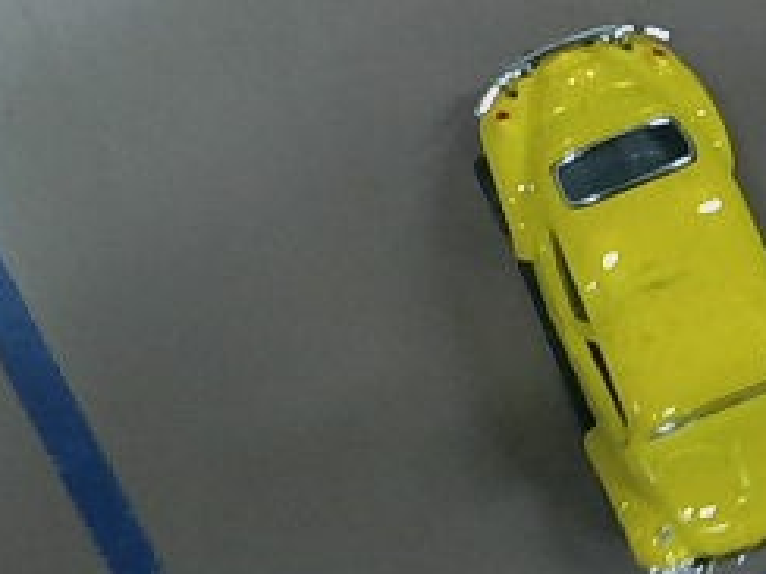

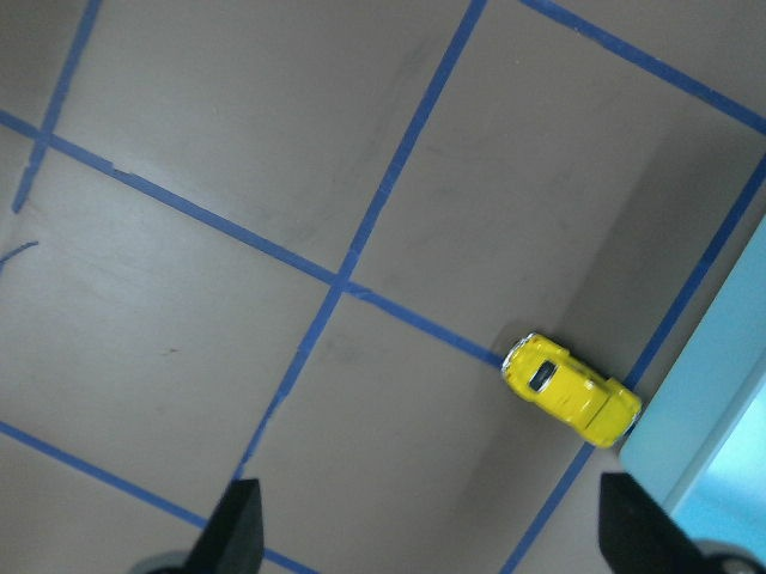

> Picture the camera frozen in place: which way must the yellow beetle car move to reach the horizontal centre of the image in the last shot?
left
